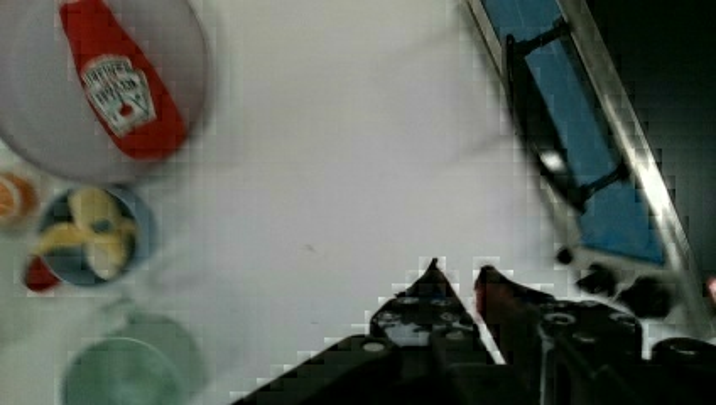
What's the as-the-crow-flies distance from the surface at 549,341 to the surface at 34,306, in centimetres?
55.8 centimetres.

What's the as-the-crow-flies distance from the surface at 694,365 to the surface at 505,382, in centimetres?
4.7 centimetres.

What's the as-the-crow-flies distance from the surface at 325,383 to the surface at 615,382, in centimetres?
5.2 centimetres.

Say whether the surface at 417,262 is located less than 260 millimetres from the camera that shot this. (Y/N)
N.

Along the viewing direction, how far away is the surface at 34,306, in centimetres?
52.6 centimetres.

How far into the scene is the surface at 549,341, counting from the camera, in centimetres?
12.2 centimetres.

